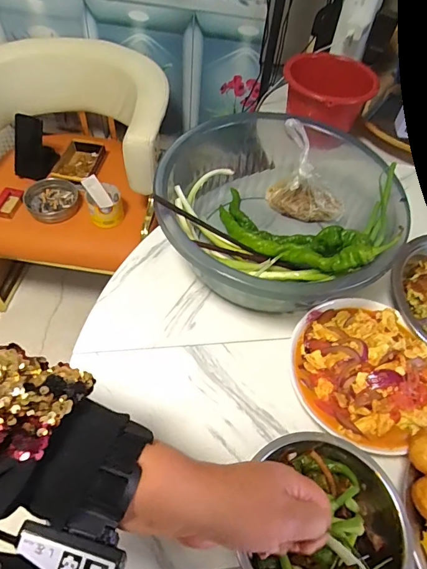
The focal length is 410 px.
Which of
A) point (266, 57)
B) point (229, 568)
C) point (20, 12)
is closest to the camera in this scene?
point (229, 568)

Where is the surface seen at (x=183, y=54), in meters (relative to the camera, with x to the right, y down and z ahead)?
(-0.082, -0.626, 1.108)

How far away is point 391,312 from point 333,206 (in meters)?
0.197

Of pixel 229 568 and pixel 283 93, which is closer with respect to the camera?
pixel 229 568

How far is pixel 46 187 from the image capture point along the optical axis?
113.8cm

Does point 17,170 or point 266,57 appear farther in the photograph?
point 17,170

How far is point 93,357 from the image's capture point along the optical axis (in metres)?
0.537

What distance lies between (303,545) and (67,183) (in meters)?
1.079

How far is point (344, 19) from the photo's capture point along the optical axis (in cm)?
89.6

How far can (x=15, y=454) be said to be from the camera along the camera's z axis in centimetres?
23.7

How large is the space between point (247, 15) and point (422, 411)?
3.211 feet

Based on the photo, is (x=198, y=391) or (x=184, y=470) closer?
(x=184, y=470)

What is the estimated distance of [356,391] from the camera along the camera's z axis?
48.0 cm

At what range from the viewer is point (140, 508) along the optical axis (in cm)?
26.8

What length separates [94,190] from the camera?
3.464ft

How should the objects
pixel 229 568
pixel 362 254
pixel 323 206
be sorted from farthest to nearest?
pixel 323 206, pixel 362 254, pixel 229 568

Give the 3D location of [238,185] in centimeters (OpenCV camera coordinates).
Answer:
(4.5, -17.6, 72.0)

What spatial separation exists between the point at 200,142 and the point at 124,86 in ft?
1.860

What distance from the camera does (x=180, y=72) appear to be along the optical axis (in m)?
1.163

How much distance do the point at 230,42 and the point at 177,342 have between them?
88.4cm

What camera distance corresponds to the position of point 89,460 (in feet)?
0.849

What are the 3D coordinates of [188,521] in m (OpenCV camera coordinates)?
(-0.016, 0.155, 0.267)

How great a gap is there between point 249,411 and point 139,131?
2.243 feet
